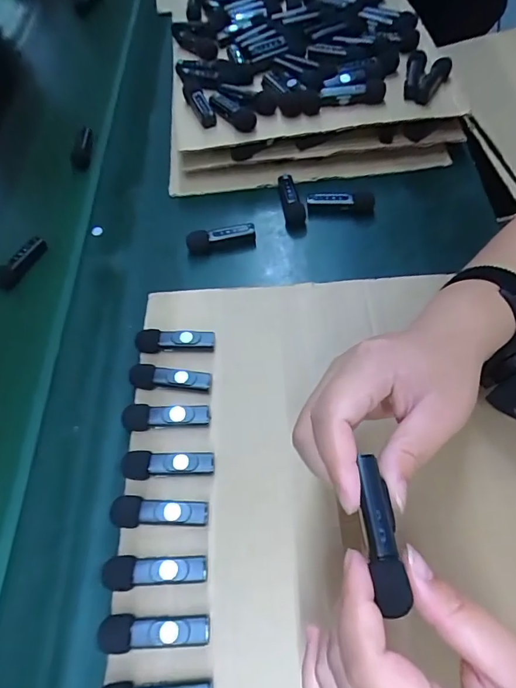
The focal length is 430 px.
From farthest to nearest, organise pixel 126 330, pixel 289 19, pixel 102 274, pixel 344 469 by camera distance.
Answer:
1. pixel 289 19
2. pixel 102 274
3. pixel 126 330
4. pixel 344 469

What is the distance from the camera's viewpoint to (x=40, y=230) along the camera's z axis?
3.515 feet

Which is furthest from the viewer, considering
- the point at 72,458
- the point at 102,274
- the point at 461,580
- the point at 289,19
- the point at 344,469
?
the point at 289,19

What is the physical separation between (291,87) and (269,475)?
1.230 ft

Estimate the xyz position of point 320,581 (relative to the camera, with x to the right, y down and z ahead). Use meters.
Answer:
(0.039, 0.147, 0.269)

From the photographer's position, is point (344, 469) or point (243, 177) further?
point (243, 177)

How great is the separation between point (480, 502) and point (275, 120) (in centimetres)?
38.0

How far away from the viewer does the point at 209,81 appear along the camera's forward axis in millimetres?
455

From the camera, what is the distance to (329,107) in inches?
16.87

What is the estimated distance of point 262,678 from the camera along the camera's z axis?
0.249 m

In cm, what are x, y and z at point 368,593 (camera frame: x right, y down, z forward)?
(4.4, 10.0, 17.4)

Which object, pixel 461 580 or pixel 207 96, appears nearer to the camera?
pixel 461 580

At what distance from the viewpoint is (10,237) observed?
1051 millimetres

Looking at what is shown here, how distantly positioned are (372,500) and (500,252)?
0.237 meters

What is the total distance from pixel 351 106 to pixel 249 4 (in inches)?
8.34

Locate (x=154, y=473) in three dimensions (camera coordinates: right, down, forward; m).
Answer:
(-0.072, 0.089, 0.299)

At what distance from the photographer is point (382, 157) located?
0.446 m

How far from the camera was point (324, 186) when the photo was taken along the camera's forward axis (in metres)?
0.435

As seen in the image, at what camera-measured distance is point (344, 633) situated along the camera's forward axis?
0.165m

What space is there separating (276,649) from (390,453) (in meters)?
0.148

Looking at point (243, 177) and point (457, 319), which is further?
point (243, 177)

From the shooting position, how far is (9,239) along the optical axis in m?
1.047

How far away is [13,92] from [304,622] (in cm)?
133.4
